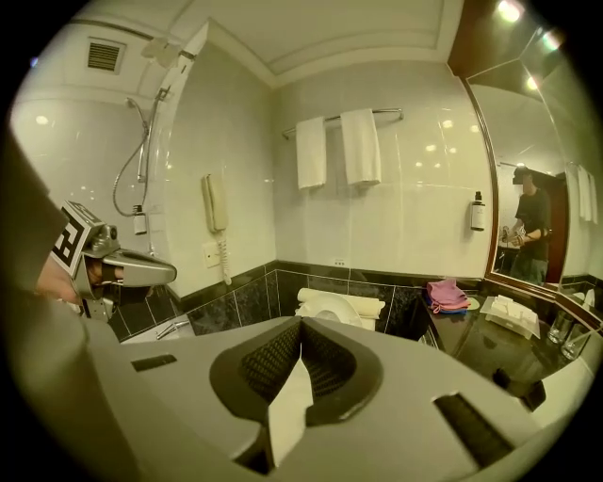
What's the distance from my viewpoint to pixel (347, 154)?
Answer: about 53.5 centimeters
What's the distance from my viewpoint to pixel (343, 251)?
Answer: about 69.7 centimeters
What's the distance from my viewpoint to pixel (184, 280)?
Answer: about 41.4 centimeters
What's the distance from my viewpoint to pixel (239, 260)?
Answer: about 64.7 centimeters
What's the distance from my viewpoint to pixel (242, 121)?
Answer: about 55.1 centimeters
